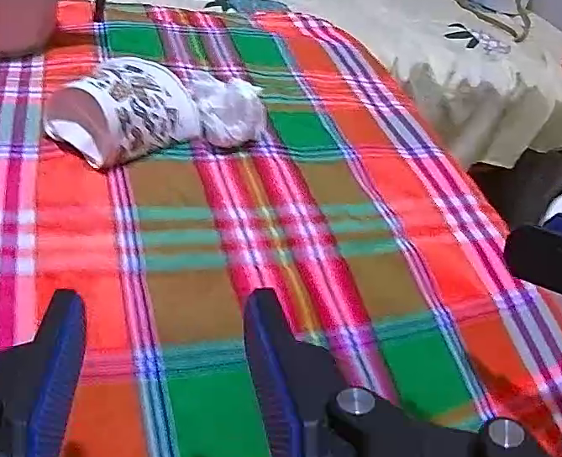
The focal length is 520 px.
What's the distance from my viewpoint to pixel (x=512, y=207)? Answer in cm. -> 125.2 centimeters.
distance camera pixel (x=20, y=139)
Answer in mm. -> 272 millimeters.
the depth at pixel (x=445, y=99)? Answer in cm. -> 75.2 centimeters.
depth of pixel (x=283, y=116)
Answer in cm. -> 36.7 centimeters.
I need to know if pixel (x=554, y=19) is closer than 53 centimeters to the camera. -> No.
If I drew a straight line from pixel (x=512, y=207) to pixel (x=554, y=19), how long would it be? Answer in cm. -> 50.9 centimeters.
